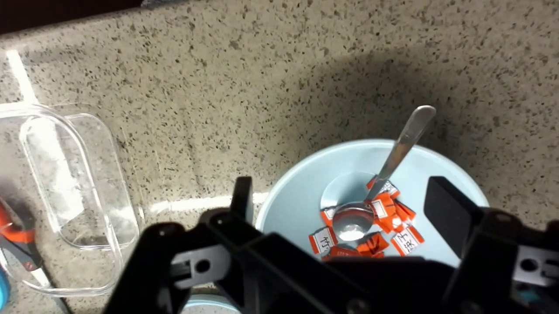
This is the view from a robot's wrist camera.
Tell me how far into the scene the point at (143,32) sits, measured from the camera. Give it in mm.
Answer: Maybe 295 millimetres.
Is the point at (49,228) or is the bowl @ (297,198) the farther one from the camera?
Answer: The point at (49,228), it's more distant.
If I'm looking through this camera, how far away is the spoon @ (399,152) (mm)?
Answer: That's 216 millimetres.
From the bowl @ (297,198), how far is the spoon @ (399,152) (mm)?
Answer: Looks like 107 millimetres.
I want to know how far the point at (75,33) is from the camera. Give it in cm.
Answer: 30.2 centimetres or so.
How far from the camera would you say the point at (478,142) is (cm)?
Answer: Roughly 29.5 centimetres from the viewpoint.
